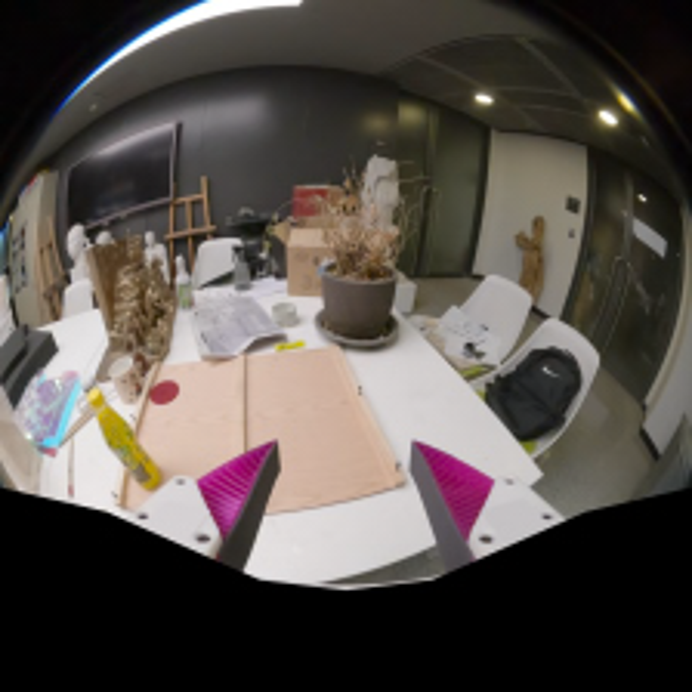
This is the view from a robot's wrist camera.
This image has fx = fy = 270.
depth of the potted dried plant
71.3 cm, roughly.
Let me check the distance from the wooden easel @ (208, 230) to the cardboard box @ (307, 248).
My estimate is 174.6 cm.
